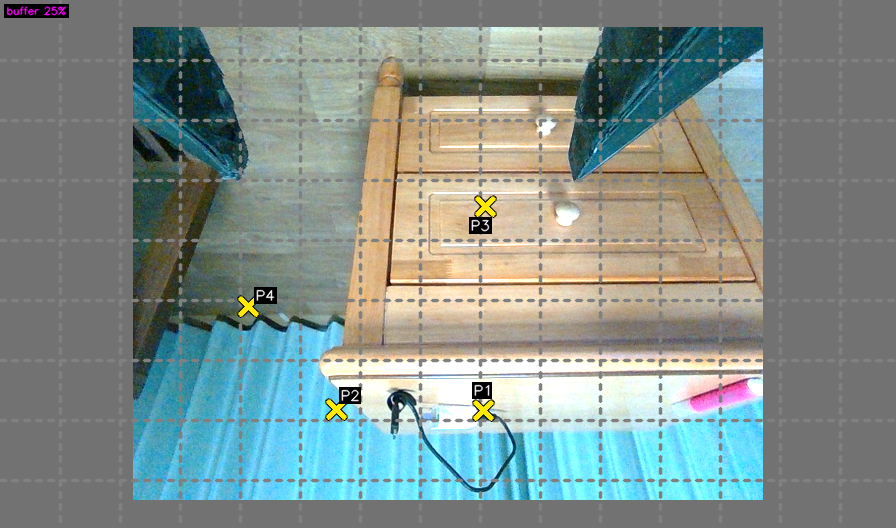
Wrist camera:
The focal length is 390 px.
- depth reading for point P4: 137.6cm
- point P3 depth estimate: 43.6cm
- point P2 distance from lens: 127.1cm
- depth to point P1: 48.5cm
